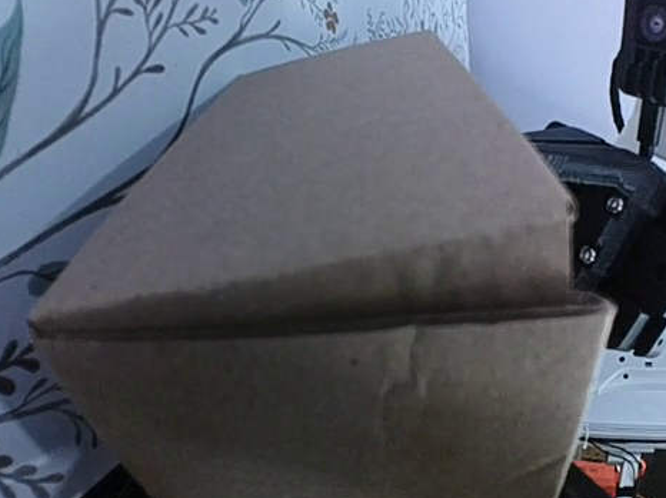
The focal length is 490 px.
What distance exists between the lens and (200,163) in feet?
0.280

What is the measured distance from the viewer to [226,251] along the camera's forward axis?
5.8cm

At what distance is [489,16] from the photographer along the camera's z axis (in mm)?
592

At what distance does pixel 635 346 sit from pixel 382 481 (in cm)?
14.1

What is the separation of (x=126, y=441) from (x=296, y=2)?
6.19 inches

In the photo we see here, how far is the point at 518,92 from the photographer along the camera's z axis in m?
0.607

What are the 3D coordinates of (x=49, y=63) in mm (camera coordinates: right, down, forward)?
(-55, -35, 78)

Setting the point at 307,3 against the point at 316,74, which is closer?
the point at 316,74

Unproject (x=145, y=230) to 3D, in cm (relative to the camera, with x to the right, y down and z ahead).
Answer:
(-2.8, -0.2, 6.8)

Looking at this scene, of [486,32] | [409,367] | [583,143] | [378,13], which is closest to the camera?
[409,367]

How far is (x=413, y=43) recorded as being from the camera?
12.9cm

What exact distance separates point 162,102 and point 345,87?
44 mm

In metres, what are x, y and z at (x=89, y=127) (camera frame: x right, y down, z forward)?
(-0.050, -0.024, 0.089)

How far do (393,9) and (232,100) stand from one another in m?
0.203

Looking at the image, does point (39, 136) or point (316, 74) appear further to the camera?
point (316, 74)

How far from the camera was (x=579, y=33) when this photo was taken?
551mm

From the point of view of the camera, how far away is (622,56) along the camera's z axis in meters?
0.165

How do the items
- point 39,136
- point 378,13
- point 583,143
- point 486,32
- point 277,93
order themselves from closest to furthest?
point 39,136 < point 277,93 < point 583,143 < point 378,13 < point 486,32

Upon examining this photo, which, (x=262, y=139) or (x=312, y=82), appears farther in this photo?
(x=312, y=82)

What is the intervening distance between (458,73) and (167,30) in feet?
0.231

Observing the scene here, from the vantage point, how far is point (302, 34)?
0.170 m

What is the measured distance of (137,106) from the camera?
0.101m

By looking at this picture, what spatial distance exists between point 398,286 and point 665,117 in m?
0.179
